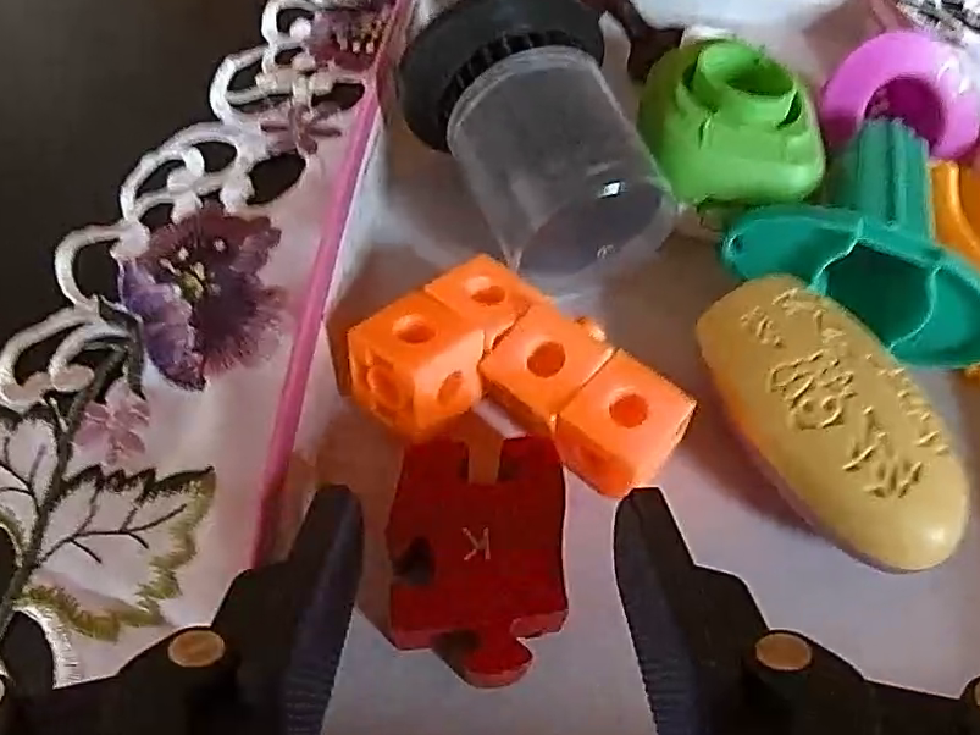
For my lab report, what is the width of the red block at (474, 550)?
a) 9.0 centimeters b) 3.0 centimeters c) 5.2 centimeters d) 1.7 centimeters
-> b) 3.0 centimeters
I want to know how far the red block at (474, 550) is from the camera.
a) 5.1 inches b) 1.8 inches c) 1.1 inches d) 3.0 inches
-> a) 5.1 inches
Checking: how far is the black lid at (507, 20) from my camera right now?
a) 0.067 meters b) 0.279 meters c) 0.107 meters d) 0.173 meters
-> d) 0.173 meters
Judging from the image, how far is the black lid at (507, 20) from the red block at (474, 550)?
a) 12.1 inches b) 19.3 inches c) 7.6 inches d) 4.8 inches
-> d) 4.8 inches
